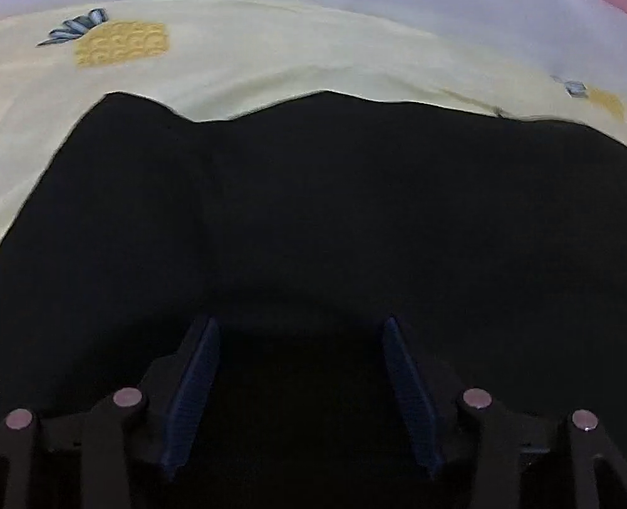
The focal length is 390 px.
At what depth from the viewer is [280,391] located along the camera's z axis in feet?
0.379

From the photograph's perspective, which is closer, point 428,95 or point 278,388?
point 278,388

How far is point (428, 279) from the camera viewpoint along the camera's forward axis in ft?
0.464

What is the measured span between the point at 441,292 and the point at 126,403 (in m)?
0.112

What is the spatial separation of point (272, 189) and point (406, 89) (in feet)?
0.782

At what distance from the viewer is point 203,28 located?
0.366m

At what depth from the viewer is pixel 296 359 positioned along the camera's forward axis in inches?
4.82

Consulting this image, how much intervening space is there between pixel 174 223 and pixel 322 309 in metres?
0.065

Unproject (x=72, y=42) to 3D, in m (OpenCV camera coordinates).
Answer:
(-0.273, -0.236, 0.327)

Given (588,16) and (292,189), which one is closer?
(292,189)

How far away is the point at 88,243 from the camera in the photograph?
0.128 metres

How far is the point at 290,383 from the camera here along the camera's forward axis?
117 millimetres

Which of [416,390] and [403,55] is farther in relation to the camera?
[403,55]

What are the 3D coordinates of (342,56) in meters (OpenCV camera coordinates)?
(0.031, -0.199, 0.353)

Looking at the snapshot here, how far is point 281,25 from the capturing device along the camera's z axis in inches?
15.18

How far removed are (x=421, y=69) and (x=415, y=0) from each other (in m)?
0.161

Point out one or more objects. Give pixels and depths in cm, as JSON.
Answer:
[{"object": "large black jacket", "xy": [366, 219], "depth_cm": 15.2}]

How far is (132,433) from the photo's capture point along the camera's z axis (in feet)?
0.220
